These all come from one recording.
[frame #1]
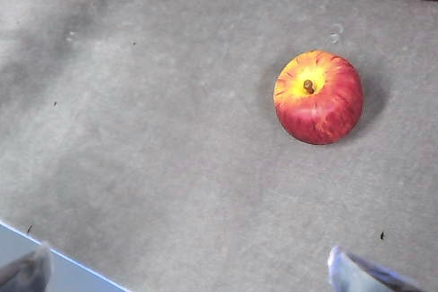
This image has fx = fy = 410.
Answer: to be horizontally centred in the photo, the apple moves left.
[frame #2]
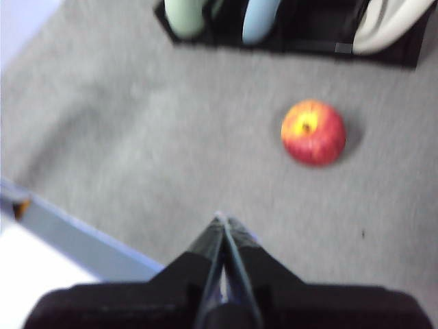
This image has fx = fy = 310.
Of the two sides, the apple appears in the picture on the right.
